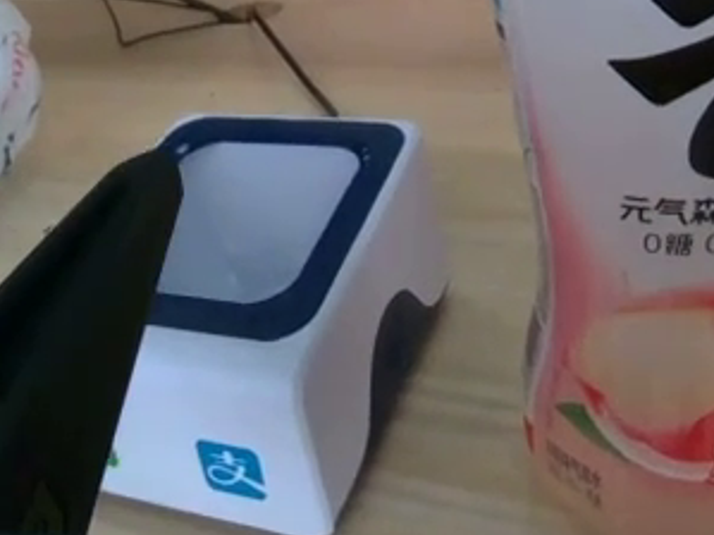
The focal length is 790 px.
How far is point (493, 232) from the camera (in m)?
0.304
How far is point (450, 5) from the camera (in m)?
0.555
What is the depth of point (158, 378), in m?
0.187
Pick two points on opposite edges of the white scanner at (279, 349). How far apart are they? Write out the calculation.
Actual size ≈ 12.2 cm
Edge pixels: (249, 526), (319, 121)
Size in pixels = √((319 - 249)² + (526 - 121)²) = 411 px
